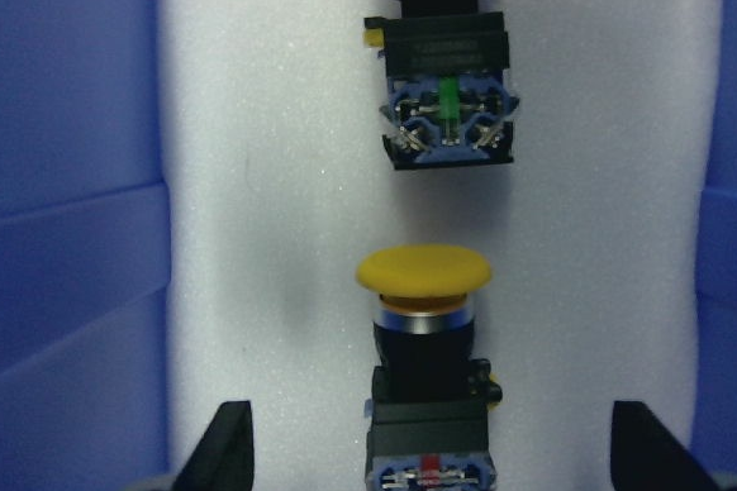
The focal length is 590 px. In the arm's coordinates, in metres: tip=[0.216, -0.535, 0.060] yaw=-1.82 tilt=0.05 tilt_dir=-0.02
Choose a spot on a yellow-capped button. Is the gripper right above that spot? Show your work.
Yellow-capped button: at (415, 270)
Where the gripper would land: (437, 412)
Error right in the picture ≈ -0.005 m
Error up in the picture ≈ 0.038 m
Picture right, in the arm's axes = (cos(yaw), sin(yaw)) = (cos(-1.82), sin(-1.82)) = (-0.247, -0.969)
Picture up, in the arm's axes = (-sin(yaw), cos(yaw)) = (0.969, -0.247)
Move = error right × picture right + error up × picture up = -0.005 × (-0.247, -0.969) + 0.038 × (0.969, -0.247) = (0.038, -0.005) m
Goal = tip + move = (0.216, -0.535) + (0.038, -0.005) = (0.254, -0.540) m
Distance to move = √(0.038² + (-0.005)²) = 0.038 m
Lined up (within 0.02 m)? 0.038 ≥ 0.02, so no
